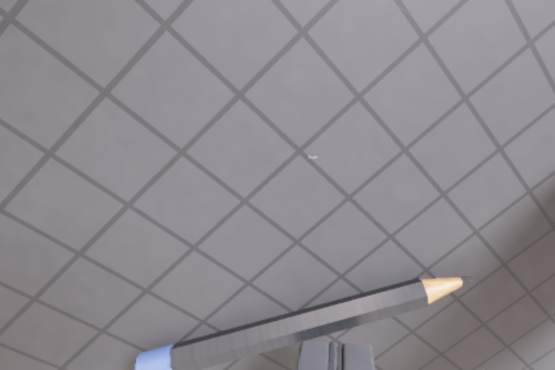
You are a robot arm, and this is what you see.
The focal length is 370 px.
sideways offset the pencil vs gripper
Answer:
Close to 1.5cm left.
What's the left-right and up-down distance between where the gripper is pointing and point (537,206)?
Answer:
Approximately 7.2cm right and 4.9cm up.
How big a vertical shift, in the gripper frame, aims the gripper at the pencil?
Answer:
Nudge it 0.9cm up.
